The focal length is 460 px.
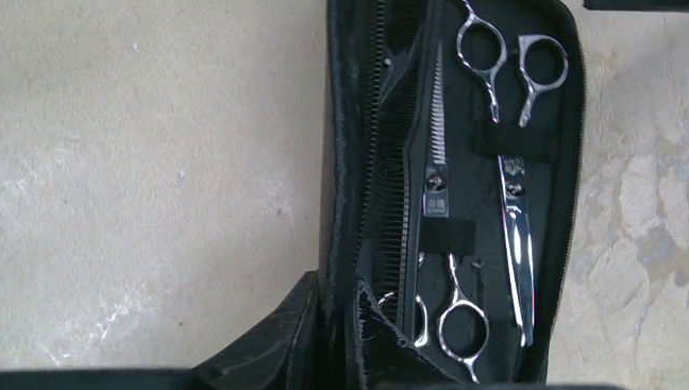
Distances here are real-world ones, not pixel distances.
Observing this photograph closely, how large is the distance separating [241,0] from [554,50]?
0.152 metres

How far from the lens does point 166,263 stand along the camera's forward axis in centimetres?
19.0

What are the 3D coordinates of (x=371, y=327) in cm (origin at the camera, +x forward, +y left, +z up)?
(9.6, -0.6, -2.8)

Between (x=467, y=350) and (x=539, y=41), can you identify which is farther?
(x=539, y=41)

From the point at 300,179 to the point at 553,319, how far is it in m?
0.137

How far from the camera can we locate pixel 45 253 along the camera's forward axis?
0.601 feet

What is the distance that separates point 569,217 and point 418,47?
11.1cm

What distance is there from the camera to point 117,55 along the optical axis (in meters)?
0.195

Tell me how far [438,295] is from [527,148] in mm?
83

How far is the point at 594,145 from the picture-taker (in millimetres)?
229

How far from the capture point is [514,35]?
22.2 cm

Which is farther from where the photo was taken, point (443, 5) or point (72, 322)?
point (443, 5)

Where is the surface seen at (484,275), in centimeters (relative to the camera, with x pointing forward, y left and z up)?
(20.8, -6.5, -3.7)

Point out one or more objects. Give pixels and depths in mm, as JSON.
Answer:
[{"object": "narrow black comb", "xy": [393, 163], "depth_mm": 182}]

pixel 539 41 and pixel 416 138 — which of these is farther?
pixel 539 41

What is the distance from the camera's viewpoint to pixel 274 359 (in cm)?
7.9

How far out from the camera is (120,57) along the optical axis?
0.196 m

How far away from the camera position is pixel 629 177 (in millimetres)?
231
